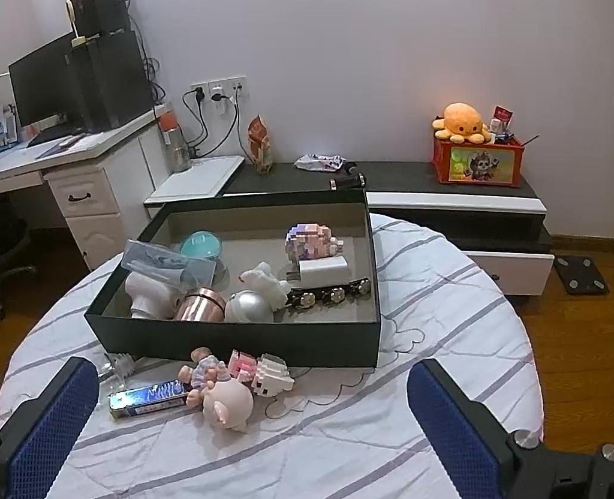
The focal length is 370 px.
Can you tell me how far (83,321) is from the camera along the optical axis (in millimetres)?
374

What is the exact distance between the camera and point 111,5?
1044 millimetres

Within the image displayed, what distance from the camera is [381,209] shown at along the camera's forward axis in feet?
3.858

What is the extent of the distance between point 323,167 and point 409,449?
4.152 ft

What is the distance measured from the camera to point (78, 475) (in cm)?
21.7

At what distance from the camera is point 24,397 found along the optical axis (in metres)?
0.278

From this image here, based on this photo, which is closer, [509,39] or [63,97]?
[509,39]

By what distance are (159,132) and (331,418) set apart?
4.675 feet

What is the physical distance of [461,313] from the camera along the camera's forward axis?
34.5cm

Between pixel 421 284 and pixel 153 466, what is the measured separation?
313 millimetres

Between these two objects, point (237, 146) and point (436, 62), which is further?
point (237, 146)

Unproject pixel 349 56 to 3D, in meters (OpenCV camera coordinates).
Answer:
(0.183, -0.722, 1.257)

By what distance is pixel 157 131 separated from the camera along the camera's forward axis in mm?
1381

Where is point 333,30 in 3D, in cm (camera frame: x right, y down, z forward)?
(12.4, -80.9, 120.4)

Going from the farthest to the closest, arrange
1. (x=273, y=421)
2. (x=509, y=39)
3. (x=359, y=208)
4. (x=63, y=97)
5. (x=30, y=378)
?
(x=63, y=97), (x=509, y=39), (x=359, y=208), (x=30, y=378), (x=273, y=421)

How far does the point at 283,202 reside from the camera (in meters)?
0.483

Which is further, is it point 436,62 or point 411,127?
point 411,127

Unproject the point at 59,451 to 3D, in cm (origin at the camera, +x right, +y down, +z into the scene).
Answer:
(-6.2, 5.4, 7.0)

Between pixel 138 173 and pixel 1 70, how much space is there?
1.337m

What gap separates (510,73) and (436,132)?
446mm

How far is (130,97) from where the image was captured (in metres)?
1.248

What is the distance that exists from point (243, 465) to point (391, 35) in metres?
1.389

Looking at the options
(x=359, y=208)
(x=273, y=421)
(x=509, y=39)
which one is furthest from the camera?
(x=509, y=39)
